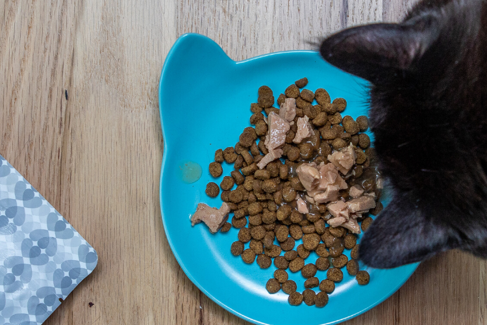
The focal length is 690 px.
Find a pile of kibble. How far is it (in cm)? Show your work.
Pixel: (293, 197)
Edges: (293, 83), (303, 301)
Size in the image = sqrt((303 - 293)^2 + (301 - 83)^2) = 218 px
Real size: about 12.4 cm
Depth = focal length * real size / size in the image = 690 * 12.4 / 218 = 39.2 cm
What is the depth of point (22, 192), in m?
0.40
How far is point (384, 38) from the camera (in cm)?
26.9
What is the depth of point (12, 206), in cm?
40.3
